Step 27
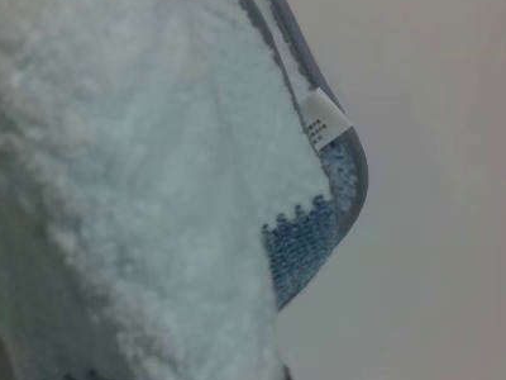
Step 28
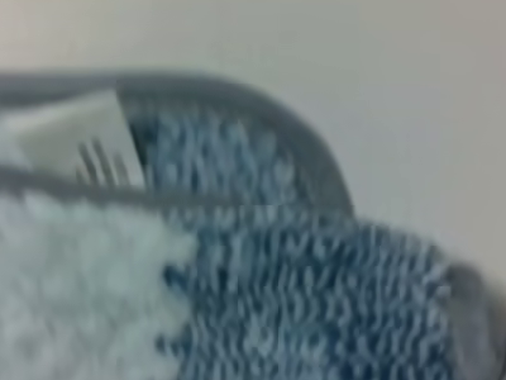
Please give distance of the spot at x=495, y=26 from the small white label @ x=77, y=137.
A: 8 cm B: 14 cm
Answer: A
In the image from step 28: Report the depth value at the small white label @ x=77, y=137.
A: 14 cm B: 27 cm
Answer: A
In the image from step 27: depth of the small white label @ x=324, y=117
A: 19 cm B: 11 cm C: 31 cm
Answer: C
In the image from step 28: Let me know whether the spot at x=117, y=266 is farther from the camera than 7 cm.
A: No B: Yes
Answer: B
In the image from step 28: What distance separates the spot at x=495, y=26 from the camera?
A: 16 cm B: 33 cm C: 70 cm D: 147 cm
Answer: A
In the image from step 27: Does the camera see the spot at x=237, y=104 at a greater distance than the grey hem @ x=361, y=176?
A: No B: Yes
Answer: A
